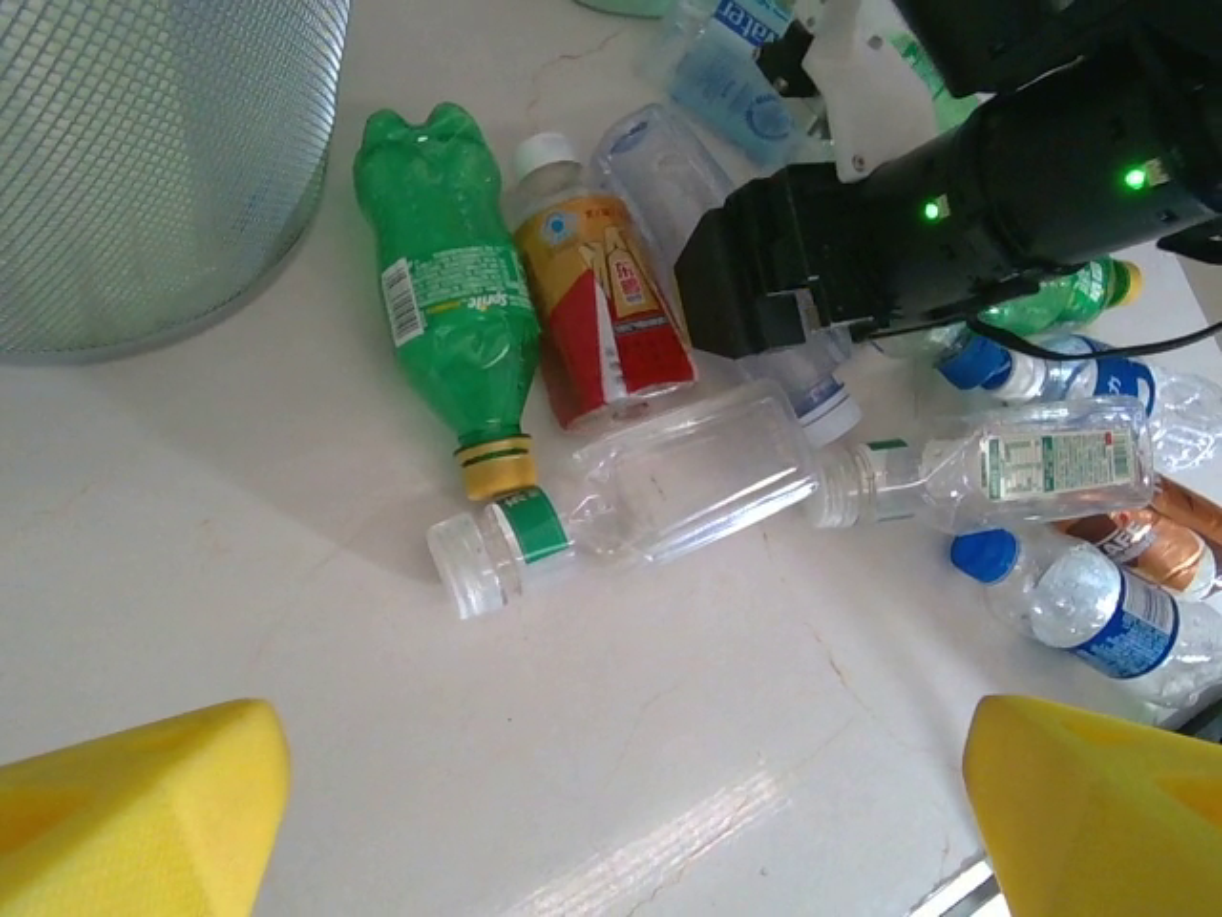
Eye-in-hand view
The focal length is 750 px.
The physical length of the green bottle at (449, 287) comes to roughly 6 inches.
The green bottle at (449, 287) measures 2 inches across.
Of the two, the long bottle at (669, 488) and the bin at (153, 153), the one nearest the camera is the bin.
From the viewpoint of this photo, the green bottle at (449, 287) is 11 inches away.
